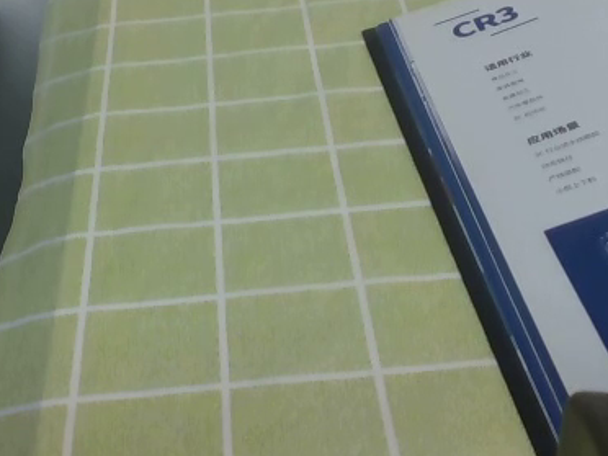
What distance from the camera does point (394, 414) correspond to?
30.7 centimetres

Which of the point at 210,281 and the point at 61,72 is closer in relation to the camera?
the point at 210,281

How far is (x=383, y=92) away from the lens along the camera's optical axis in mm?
444

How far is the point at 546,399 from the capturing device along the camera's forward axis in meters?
0.31

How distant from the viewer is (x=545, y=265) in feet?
1.12

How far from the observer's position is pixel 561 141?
384mm

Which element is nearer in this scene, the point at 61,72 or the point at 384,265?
the point at 384,265

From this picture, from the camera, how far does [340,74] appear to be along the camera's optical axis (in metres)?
0.46

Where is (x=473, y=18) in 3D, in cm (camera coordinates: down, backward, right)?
(-9.8, -46.5, 7.8)

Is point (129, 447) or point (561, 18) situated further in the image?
point (561, 18)

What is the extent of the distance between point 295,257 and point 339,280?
0.02 meters

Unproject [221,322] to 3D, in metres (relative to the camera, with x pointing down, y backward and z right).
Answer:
(0.033, -0.337, -0.028)

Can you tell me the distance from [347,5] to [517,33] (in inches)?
3.89

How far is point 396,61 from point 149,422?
22.5 cm

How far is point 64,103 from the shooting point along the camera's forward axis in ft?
1.47

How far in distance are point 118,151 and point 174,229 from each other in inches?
2.40

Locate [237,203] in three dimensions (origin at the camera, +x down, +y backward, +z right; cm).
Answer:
(-1.0, -38.7, -2.6)

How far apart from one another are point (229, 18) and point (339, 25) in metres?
0.06

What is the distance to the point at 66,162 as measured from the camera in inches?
16.23

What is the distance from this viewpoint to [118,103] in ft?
1.46

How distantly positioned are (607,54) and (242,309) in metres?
0.19
